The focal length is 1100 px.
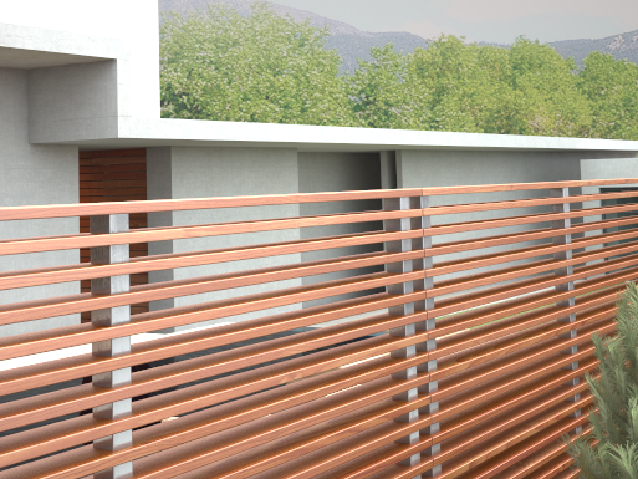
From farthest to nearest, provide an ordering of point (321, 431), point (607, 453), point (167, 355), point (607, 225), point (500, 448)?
point (607, 225) → point (500, 448) → point (607, 453) → point (321, 431) → point (167, 355)

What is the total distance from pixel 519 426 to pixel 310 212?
1600 cm

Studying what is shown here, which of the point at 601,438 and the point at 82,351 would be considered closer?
the point at 601,438

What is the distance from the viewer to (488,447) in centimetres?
530

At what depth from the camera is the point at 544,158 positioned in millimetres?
28150

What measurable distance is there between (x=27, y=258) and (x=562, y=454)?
28.9 feet

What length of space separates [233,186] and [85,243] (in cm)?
1407

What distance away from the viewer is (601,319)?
21.6 feet

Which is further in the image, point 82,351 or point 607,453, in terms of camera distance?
point 82,351

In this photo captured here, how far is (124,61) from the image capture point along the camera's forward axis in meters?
12.7

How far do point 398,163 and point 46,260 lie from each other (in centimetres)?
954

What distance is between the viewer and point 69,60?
12564 mm

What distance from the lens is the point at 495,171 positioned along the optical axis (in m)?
25.6

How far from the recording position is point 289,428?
12.6ft

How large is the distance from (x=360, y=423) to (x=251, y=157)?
43.9 ft

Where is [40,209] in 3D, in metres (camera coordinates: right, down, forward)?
(-0.72, -0.08, 2.86)

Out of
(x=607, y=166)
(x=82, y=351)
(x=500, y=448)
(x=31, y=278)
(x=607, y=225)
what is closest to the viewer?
(x=31, y=278)

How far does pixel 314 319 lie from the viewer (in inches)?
156

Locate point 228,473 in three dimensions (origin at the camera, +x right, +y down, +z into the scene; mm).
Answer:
(-287, 721, 3579)

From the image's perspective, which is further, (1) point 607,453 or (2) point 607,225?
(2) point 607,225

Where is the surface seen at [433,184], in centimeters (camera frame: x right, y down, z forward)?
(236, -114, 2285)

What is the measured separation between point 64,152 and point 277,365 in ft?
34.6

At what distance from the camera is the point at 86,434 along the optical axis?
9.92 feet
